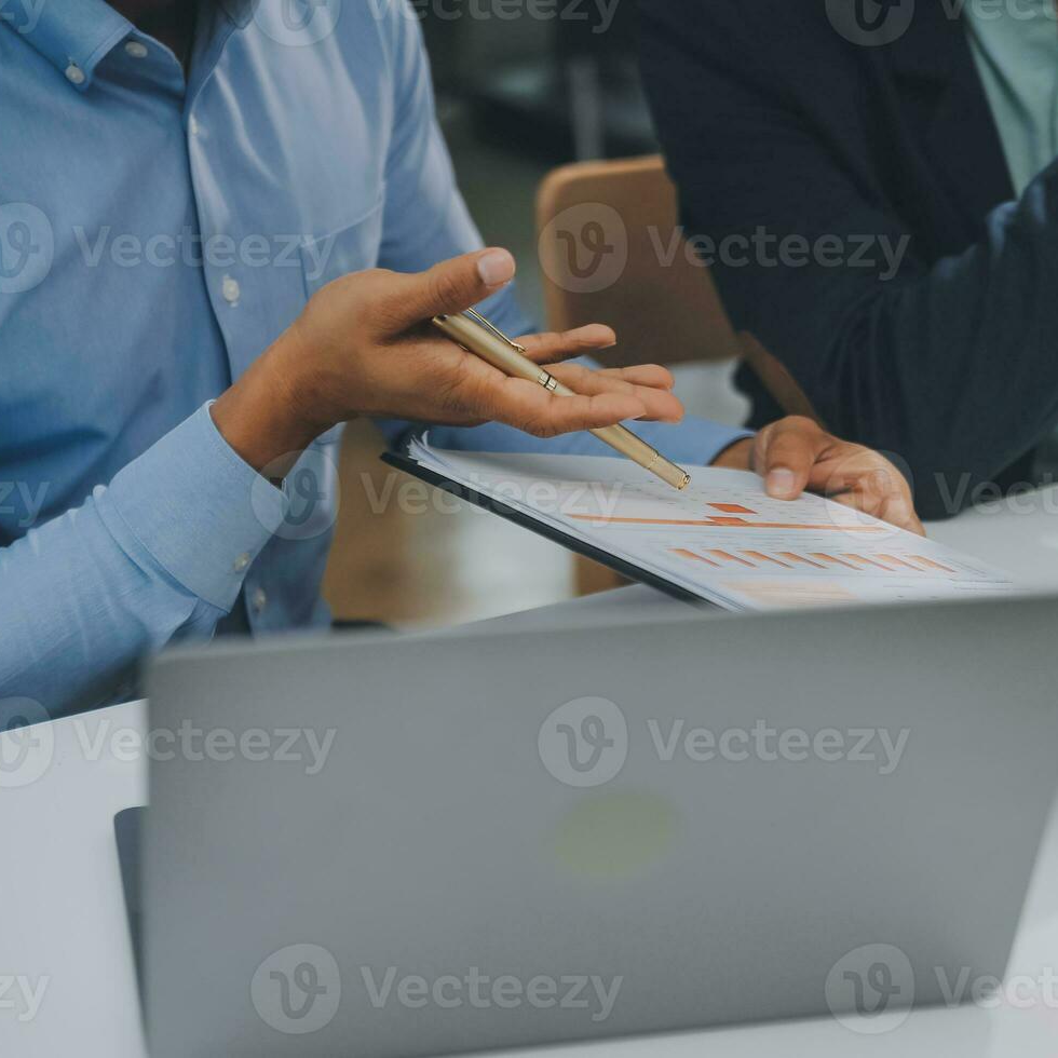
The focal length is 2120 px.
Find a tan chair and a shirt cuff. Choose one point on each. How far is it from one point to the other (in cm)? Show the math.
Tan chair: at (636, 283), depth ≈ 138.1 cm
Shirt cuff: at (195, 507), depth ≈ 92.3 cm
Offset across the image ≈ 24.1 cm
Depth offset = 138.1 - 92.3 = 45.8 cm
Straight-line distance = √(offset across the image² + depth offset²) = √(24.1² + 45.8²) = 51.8 cm
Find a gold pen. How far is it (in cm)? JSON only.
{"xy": [528, 370], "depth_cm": 88.1}
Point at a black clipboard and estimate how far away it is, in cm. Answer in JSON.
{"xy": [687, 595], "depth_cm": 78.6}
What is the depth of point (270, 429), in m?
0.925
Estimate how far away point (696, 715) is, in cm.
66.1
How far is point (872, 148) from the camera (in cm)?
127.8
